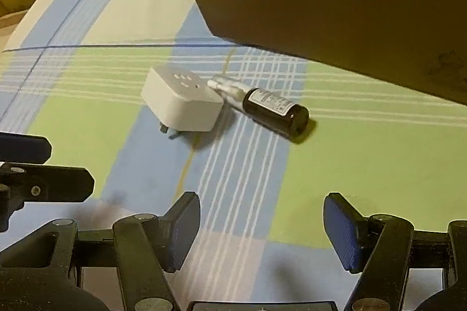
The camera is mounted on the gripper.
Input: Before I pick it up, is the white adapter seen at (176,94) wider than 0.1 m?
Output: No
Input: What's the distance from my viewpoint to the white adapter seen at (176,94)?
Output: 0.260 m
